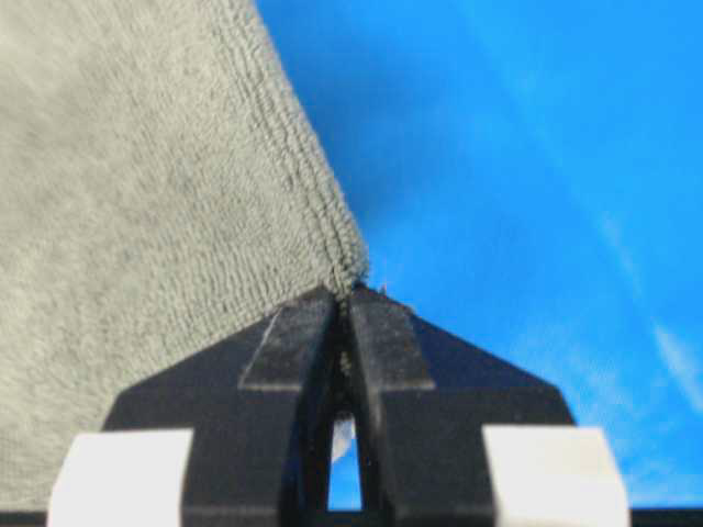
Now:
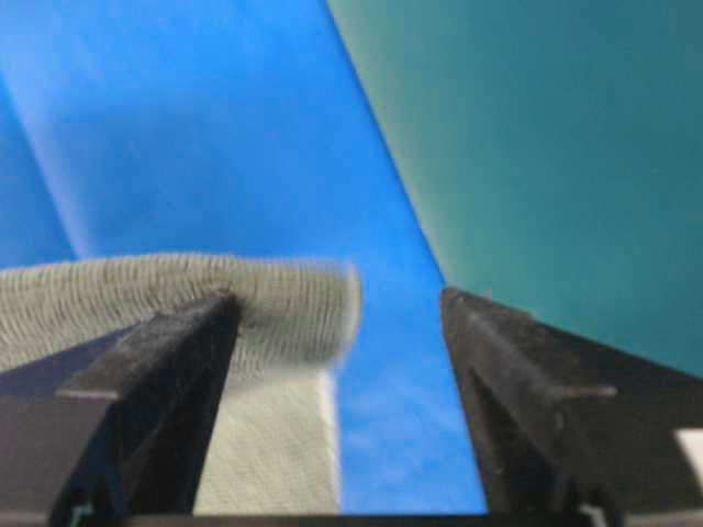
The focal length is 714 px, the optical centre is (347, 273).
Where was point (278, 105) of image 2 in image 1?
out of view
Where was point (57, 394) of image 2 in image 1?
on the gripper
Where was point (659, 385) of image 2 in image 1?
on the gripper
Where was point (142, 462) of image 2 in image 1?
on the gripper
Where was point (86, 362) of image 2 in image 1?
on the gripper
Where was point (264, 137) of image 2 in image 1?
out of view
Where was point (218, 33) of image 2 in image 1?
out of view
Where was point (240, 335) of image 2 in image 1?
moved
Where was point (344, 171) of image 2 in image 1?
out of view
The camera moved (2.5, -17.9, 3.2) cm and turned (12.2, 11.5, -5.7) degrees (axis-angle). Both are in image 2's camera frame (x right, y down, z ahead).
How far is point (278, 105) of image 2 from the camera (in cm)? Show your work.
In image 1: out of view, so can't triangulate
Depth by eye ≈ 28.2 cm
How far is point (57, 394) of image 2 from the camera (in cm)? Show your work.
In image 1: it moves with the camera, so can't triangulate
Depth by eye ≈ 9.0 cm
